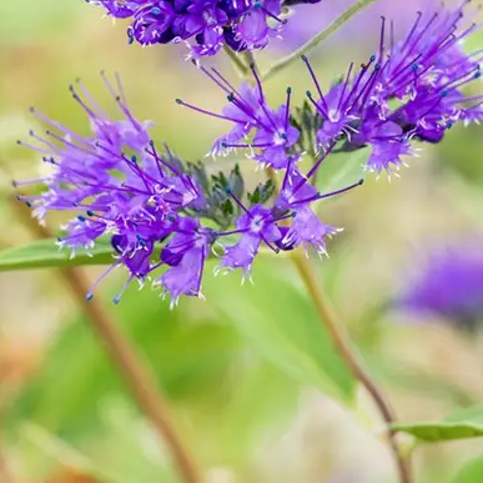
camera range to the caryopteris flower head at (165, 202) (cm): 19.9
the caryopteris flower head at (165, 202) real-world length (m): 0.037
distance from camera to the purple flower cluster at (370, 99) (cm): 20.0
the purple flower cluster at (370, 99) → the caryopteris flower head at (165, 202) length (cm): 2.6
